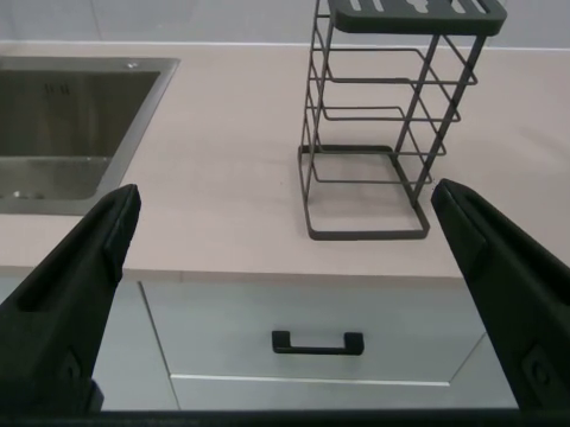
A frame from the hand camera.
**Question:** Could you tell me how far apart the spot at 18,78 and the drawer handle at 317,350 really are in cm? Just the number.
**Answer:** 68.8

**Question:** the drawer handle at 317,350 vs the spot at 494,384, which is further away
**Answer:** spot at 494,384

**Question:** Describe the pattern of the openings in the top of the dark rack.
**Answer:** Several cut-out slots

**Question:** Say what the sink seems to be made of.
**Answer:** The sink seems to be made of stainless steel.

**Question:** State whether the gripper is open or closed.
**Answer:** The gripper is open.

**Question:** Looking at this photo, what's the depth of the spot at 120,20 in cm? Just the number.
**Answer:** 75.3

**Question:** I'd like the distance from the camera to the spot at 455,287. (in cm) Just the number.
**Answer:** 34.8

